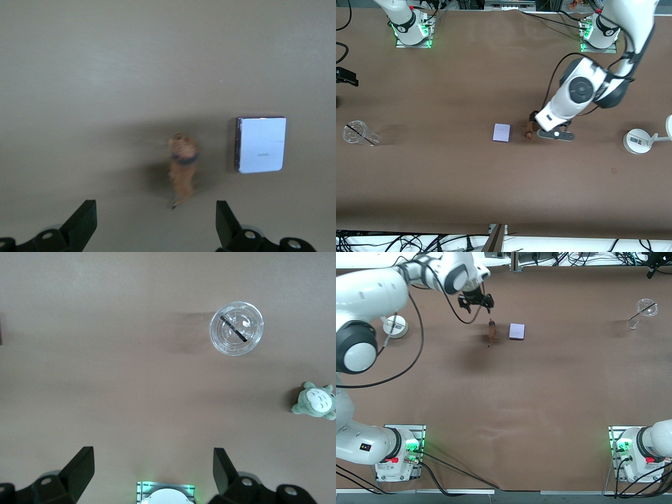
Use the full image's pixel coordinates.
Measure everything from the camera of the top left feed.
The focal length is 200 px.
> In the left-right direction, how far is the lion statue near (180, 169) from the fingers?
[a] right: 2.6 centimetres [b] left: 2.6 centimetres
[a]
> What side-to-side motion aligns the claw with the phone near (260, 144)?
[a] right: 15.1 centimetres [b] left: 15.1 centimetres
[a]
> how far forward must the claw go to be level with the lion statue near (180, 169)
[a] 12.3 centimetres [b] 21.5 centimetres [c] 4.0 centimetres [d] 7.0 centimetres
[a]
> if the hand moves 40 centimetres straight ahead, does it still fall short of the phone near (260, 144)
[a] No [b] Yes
[a]
